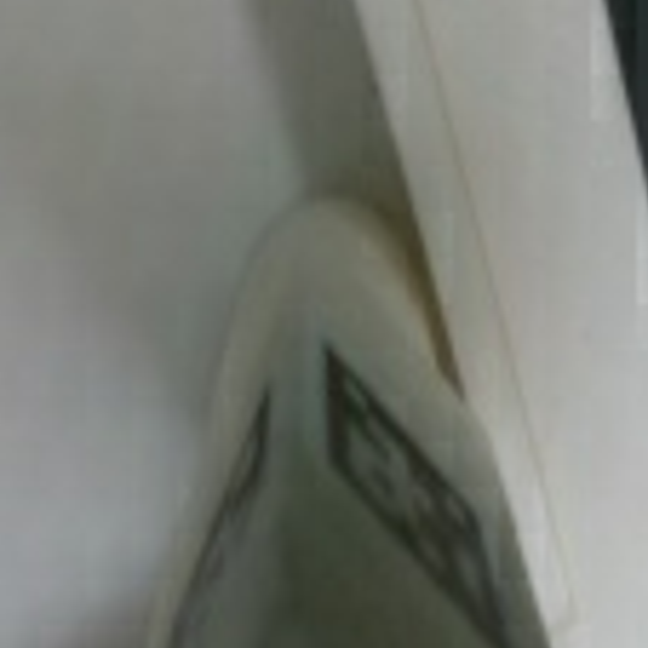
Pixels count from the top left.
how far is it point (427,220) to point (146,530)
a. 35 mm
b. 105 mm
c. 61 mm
c.
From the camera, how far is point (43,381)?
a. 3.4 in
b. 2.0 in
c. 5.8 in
c.
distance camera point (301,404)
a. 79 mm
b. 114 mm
a.
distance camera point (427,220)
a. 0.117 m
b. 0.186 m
a.
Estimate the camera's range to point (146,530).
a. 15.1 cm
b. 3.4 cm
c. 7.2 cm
a.
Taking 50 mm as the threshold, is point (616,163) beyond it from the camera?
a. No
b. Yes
b.
